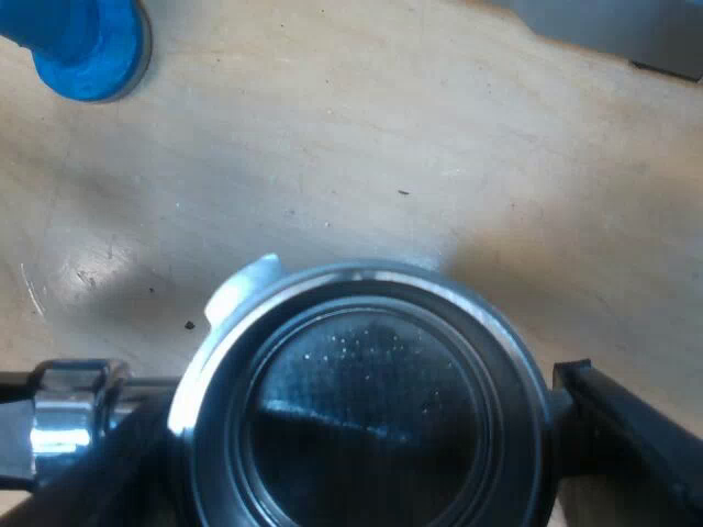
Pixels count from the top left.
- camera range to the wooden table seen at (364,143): 10.4in
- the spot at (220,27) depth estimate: 10.9in
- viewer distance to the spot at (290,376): 4.6in
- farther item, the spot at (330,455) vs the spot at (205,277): the spot at (205,277)
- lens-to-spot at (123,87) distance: 11.0in
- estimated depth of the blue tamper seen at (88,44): 10.4in
